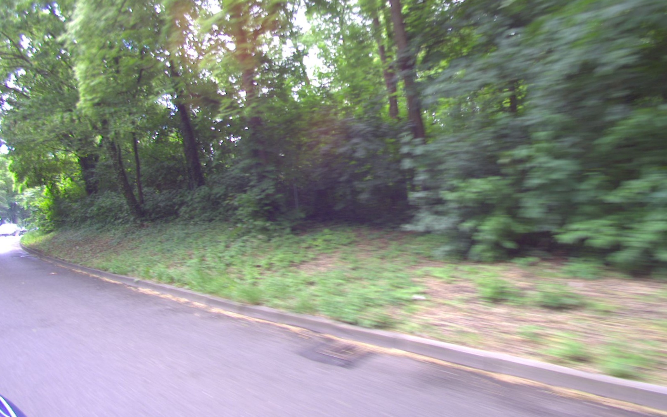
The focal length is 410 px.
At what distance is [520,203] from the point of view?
6500 millimetres

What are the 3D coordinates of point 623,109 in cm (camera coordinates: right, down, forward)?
(409, -135, 574)

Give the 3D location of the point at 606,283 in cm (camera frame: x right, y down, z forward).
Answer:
(333, 89, 494)

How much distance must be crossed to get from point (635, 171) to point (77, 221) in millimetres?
26325

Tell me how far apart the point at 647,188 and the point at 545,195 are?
3.80 feet

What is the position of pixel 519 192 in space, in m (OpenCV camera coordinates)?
(2.94, -0.25, 6.44)

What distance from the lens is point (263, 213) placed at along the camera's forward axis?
11.0m

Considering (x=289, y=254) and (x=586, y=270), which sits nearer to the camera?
(x=586, y=270)

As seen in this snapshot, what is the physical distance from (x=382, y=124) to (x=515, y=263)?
560 cm

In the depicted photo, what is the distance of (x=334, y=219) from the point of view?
12.9 metres

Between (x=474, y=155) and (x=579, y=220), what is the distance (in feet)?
5.97

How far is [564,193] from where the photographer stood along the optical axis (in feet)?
17.8

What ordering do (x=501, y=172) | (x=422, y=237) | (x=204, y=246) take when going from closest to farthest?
1. (x=501, y=172)
2. (x=422, y=237)
3. (x=204, y=246)

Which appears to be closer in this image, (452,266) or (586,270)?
(586,270)

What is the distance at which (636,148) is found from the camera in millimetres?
6097

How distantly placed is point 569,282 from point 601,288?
343mm

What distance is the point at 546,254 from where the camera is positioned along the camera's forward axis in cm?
616

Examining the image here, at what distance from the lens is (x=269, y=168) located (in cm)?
1067

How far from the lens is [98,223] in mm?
20392

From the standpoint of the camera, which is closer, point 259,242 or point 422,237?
point 422,237

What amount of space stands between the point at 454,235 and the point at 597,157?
3.14 m

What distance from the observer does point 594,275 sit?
513 centimetres

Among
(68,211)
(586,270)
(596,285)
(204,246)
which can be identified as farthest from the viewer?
(68,211)
